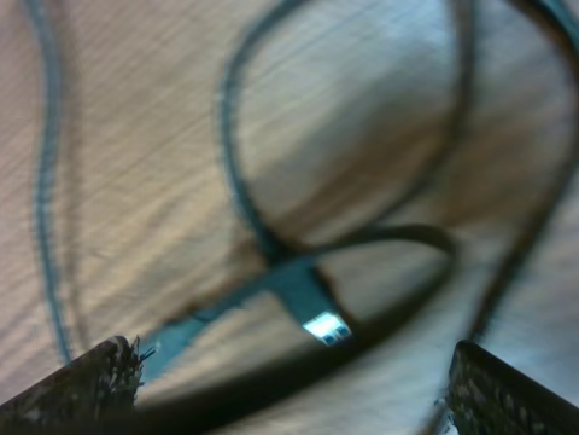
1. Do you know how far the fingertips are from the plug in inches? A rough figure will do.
About 2 inches.
